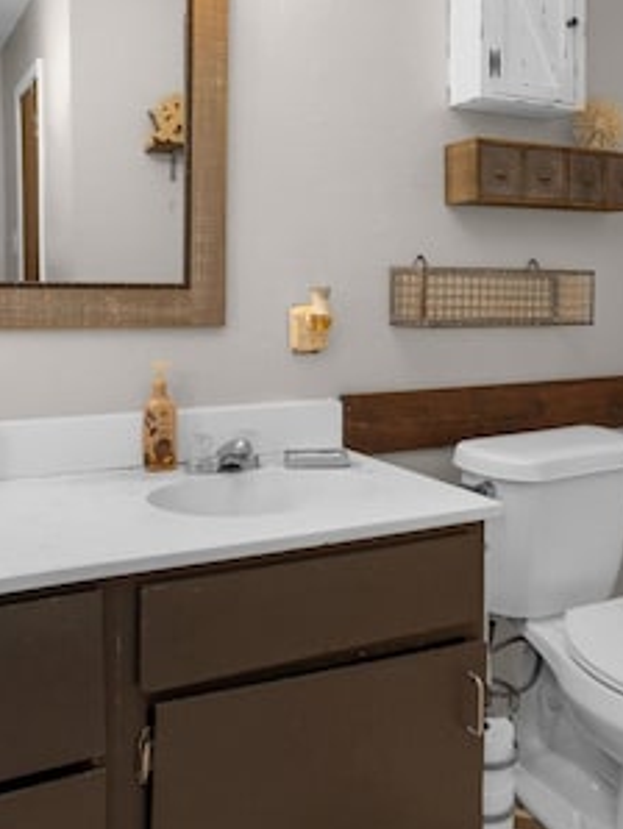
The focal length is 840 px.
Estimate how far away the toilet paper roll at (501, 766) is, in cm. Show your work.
Edge pixels: (500, 716), (499, 817)
True span: about 20.2 cm
Span in pixels = sqrt((500 - 499)^2 + (817 - 716)^2) = 101 px
Depth = focal length * true span / span in pixels = 840 * 20.2 / 101 = 168.0 cm
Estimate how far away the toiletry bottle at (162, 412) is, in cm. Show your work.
Edge pixels: (160, 366), (160, 472)
True span: about 20.5 cm
Span in pixels = 472 - 366 = 106 px
Depth = focal length * true span / span in pixels = 840 * 20.5 / 106 = 162.5 cm
